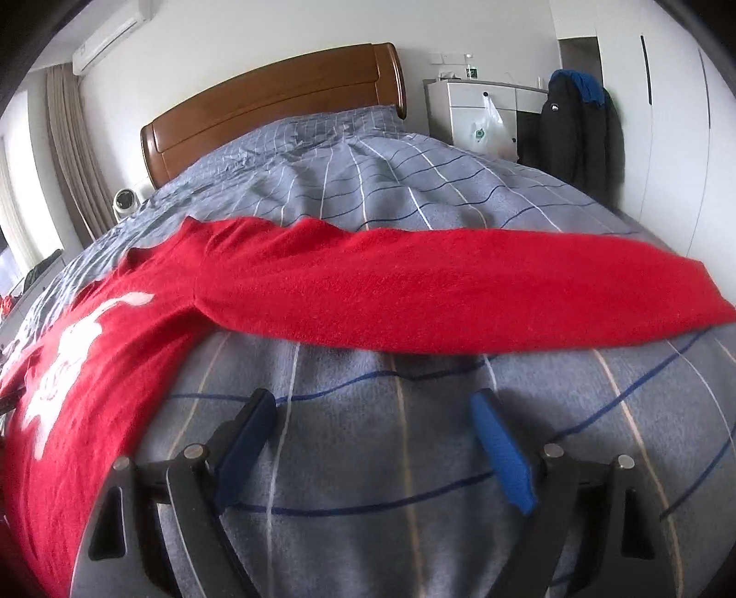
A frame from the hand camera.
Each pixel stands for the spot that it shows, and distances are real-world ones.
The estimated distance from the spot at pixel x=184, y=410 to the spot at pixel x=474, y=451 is 0.120 m.
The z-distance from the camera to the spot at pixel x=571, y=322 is 0.099 m.
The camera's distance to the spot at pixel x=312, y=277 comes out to 0.129 m.
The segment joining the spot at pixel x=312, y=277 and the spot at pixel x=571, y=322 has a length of 0.118 m.
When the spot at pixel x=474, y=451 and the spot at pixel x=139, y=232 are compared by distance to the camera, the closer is the spot at pixel x=474, y=451.
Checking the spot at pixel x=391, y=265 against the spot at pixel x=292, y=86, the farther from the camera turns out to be the spot at pixel x=292, y=86.
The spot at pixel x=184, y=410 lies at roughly 0.103 m from the camera.
